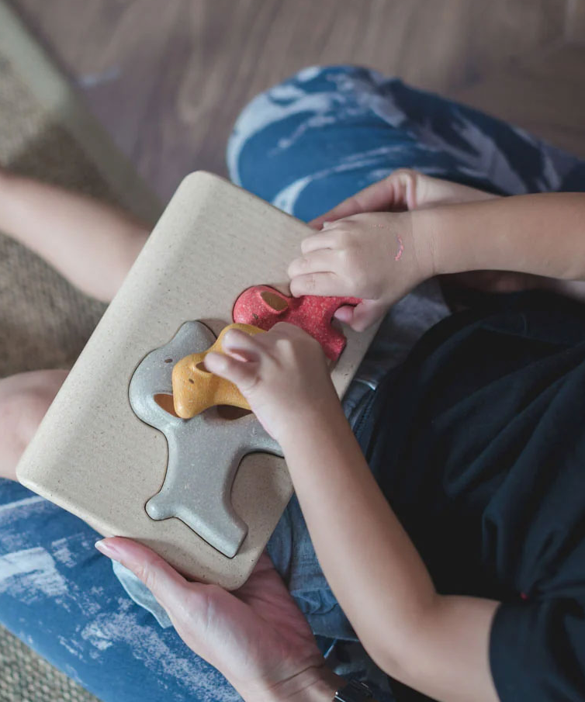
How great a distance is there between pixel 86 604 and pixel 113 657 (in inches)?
1.8

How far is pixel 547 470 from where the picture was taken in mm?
463

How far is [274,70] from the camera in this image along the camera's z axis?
1.00 m

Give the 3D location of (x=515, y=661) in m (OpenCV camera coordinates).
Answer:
(0.13, 0.18, 0.40)

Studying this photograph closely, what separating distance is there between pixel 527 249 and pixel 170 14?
72 centimetres

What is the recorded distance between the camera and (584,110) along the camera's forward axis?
100 centimetres

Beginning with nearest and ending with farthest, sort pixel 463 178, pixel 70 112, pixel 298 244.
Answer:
pixel 298 244
pixel 463 178
pixel 70 112

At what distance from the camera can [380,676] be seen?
557 mm

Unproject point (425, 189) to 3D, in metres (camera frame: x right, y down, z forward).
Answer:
(0.11, -0.13, 0.59)

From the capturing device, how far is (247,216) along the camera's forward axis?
539 mm

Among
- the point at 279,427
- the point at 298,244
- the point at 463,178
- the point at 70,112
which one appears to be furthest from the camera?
the point at 70,112

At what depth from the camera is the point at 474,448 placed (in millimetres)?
500

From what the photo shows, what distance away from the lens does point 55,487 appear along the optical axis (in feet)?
1.52

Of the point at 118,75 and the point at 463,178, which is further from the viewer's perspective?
the point at 118,75

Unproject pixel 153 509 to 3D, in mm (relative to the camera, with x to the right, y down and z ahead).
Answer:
(-93, 106, 472)

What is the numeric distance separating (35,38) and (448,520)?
0.85m

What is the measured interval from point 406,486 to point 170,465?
174 millimetres

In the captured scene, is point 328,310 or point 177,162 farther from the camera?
point 177,162

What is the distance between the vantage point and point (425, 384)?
53 cm

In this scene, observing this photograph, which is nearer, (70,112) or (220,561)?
(220,561)

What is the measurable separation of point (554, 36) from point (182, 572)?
96 centimetres

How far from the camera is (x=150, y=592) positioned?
0.53 m

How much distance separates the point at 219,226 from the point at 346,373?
0.48ft
